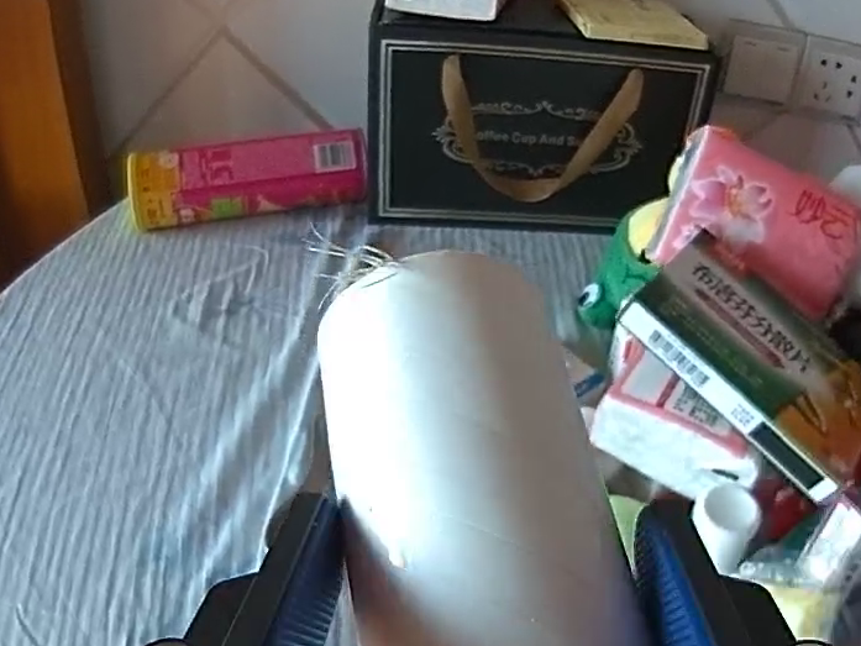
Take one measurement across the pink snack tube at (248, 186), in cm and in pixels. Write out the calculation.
Physical size ≈ 6.5 cm
Endpoints: (242, 141), (252, 216)
Apparent size = √((252 − 242)² + (216 − 141)²) = 76 px
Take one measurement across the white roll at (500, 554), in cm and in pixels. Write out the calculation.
Physical size ≈ 4.1 cm
Endpoints: (350, 596), (613, 523)
Apparent size = √((613 − 350)² + (596 − 523)²) = 273 px
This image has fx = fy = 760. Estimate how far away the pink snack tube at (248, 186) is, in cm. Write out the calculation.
Depth = focal length × physical size ÷ apparent size = 760 × 6.5 ÷ 76 = 65.0 cm
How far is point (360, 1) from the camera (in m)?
0.66
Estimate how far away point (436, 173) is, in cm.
62.8
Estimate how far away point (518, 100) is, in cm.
58.5
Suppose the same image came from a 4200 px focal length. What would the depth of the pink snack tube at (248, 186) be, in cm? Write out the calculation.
Depth = focal length × physical size ÷ apparent size = 4200 × 6.5 ÷ 76 = 359.2 cm
